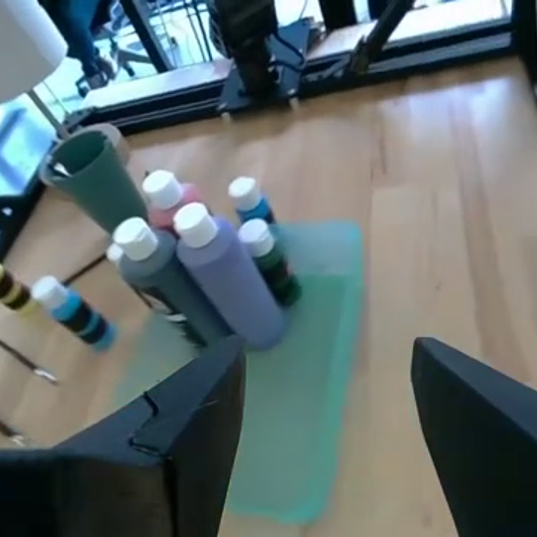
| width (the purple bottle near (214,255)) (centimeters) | 4.4 |
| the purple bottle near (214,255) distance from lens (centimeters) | 36.4 |
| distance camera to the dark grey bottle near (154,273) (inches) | 14.8 |
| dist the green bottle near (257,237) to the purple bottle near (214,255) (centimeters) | 6.1 |
